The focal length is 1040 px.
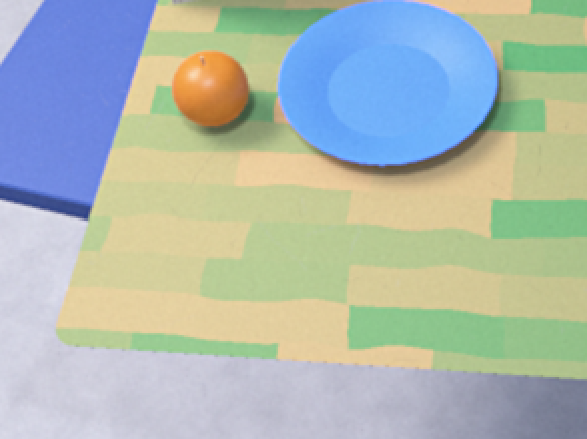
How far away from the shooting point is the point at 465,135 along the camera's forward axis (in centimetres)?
85.4

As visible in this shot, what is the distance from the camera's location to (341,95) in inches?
36.05

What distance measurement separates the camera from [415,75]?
918mm

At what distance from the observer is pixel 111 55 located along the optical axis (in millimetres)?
983

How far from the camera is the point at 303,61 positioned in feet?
3.05

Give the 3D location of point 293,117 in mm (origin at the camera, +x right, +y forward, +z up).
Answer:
(0, 889, 88)

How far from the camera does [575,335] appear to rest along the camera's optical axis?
76.4 centimetres

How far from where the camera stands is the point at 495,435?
152.8cm

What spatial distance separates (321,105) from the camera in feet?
2.98

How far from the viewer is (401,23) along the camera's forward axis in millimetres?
945
